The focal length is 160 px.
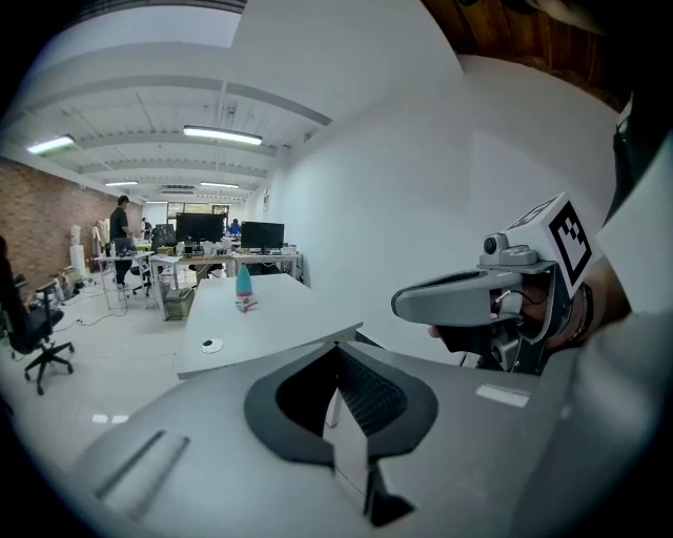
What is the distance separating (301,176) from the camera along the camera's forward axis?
7.460 feet

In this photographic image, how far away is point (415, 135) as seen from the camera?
3.091 ft

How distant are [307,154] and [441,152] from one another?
76.92 inches

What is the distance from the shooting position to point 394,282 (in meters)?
1.20

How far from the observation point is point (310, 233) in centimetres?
210.0

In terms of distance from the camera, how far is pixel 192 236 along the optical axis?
1.48 metres

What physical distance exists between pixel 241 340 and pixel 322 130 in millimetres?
2547

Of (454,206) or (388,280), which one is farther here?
(388,280)

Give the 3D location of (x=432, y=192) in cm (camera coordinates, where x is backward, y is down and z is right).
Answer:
(-93.0, -49.2, 65.2)

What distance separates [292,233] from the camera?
2.52 m

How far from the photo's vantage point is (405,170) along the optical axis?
106.2 cm

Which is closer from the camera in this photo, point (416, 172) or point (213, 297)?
point (213, 297)

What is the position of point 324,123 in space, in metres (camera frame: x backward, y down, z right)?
(-1.734, -1.927, -0.165)

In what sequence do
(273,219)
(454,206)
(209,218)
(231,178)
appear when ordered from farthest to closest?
(231,178) → (273,219) → (209,218) → (454,206)

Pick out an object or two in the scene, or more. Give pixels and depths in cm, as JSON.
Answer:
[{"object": "bottle", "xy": [243, 281], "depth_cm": 67.2}]

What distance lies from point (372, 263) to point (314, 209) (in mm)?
1134

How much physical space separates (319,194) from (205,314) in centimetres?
183.3

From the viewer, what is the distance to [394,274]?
1201 mm
